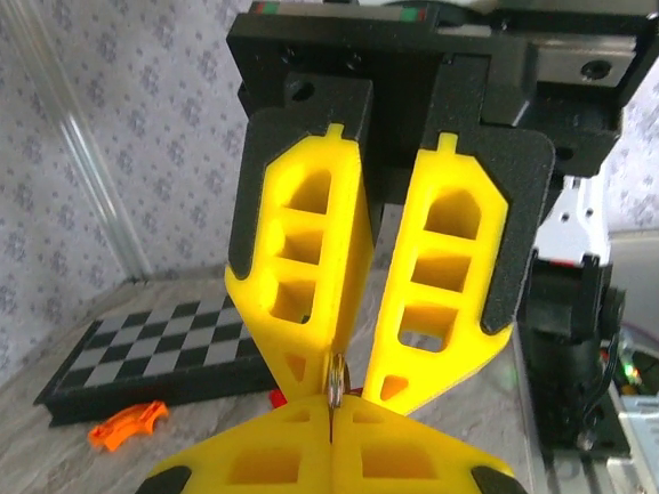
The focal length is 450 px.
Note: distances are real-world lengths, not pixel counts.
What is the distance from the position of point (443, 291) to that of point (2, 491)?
60.3 cm

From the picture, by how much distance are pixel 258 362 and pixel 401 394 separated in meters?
0.46

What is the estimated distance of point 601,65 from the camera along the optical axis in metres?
0.10

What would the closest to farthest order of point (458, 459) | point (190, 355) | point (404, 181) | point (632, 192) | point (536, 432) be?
point (458, 459) < point (404, 181) < point (536, 432) < point (190, 355) < point (632, 192)

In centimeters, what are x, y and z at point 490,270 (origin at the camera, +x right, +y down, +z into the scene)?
(3.2, 0.5, 8.8)

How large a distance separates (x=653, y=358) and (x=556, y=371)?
0.409ft

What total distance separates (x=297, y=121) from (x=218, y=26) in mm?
697

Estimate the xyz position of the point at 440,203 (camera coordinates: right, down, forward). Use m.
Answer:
(0.023, -0.009, 0.095)

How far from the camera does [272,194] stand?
9.9cm

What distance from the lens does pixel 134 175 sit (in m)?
0.86

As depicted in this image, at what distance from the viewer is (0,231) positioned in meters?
0.70

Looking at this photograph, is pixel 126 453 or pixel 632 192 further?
pixel 632 192

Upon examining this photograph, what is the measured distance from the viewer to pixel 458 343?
0.291 feet

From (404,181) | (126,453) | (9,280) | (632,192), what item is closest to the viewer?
(404,181)

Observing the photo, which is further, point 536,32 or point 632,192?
point 632,192

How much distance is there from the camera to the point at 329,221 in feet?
0.31

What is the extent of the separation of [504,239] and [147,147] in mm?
850

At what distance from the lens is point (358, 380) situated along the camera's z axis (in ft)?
1.72

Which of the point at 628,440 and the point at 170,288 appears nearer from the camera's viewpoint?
the point at 628,440

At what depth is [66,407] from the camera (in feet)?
1.78

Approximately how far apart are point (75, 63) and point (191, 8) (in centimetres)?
25.1

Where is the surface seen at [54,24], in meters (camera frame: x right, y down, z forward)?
(-0.470, -0.380, 0.756)

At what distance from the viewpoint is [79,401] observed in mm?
540
